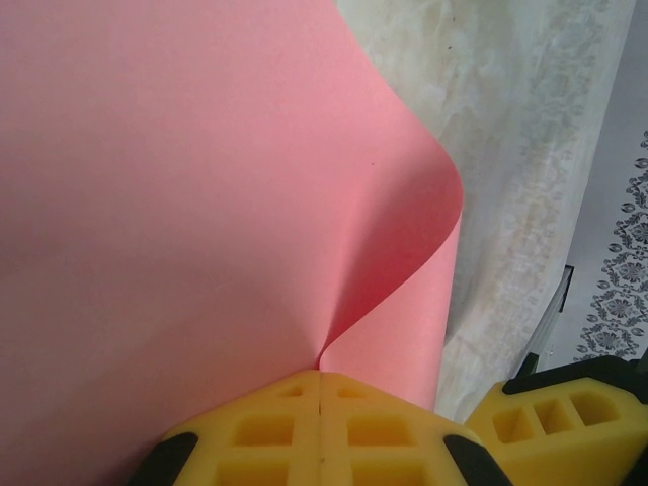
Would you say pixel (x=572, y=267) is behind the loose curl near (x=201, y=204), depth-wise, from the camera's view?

Yes

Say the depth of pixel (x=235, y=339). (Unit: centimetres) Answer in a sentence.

The z-distance from the camera to pixel (x=235, y=339) is 7.1 cm.

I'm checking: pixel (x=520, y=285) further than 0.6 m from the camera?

No

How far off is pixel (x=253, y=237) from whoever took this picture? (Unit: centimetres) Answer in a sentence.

From where the picture was taken, pixel (x=253, y=237) is about 6.9 cm away.

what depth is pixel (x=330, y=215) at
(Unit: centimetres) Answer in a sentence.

Pixel (x=330, y=215) is at a depth of 8.2 cm.

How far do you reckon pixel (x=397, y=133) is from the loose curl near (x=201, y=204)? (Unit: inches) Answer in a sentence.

A straight line from pixel (x=397, y=133) to the loose curl near (x=201, y=204) would be 2.0 in long.

